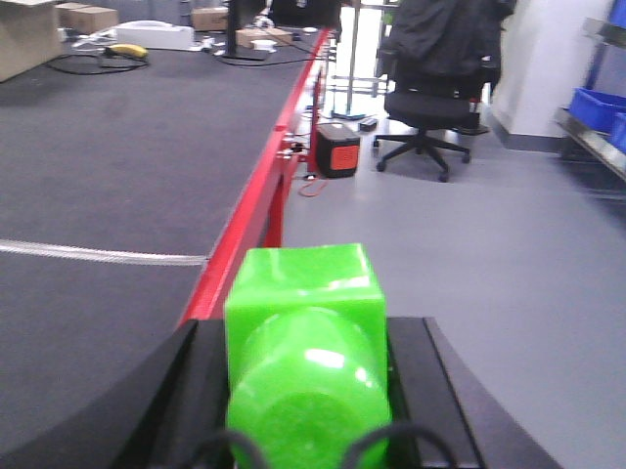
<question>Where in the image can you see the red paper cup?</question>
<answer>I don't see a red paper cup.</answer>
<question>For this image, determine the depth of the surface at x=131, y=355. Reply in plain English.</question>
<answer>Maybe 0.57 metres.</answer>
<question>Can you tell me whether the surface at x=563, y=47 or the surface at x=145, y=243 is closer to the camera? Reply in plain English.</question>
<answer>It looks like the surface at x=145, y=243 is nearer.</answer>
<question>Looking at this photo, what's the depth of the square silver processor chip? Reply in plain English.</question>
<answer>I don't see a square silver processor chip.</answer>
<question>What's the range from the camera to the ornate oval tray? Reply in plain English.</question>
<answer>I'd need a view that shows the ornate oval tray, and this one doesn't.</answer>
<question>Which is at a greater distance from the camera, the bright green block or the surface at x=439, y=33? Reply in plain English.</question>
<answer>The surface at x=439, y=33 is further away.</answer>
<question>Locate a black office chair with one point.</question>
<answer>x=430, y=89</answer>
